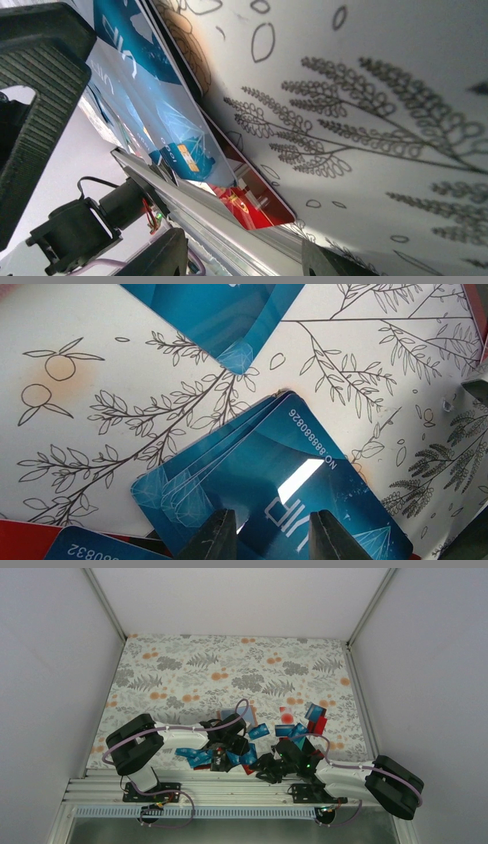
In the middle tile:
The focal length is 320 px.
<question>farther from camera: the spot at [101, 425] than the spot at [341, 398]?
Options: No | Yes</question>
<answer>No</answer>
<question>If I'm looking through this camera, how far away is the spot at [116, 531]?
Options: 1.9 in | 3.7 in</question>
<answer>3.7 in</answer>
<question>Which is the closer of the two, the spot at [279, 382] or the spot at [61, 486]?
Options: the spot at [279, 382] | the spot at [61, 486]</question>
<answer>the spot at [61, 486]</answer>
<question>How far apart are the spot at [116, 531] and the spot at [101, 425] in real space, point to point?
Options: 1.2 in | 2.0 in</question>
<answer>1.2 in</answer>
